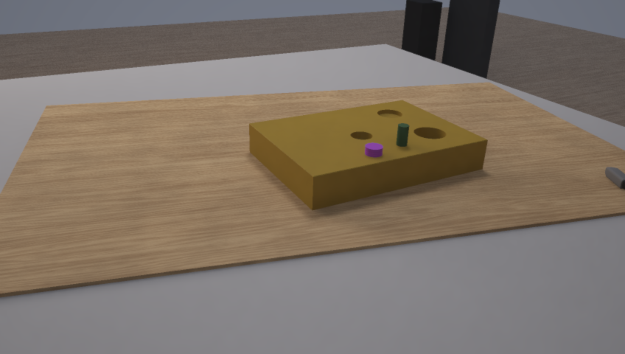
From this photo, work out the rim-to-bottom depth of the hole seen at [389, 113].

approx. 0.5 centimeters

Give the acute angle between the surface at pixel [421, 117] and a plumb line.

approx. 90°

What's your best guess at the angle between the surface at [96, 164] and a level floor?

approx. 0°

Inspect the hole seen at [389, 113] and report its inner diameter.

approx. 2.7 centimeters

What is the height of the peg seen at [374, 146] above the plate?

approx. 0.7 centimeters

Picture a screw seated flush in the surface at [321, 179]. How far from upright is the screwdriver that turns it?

approx. 89°

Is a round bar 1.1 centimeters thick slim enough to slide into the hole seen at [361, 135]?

yes

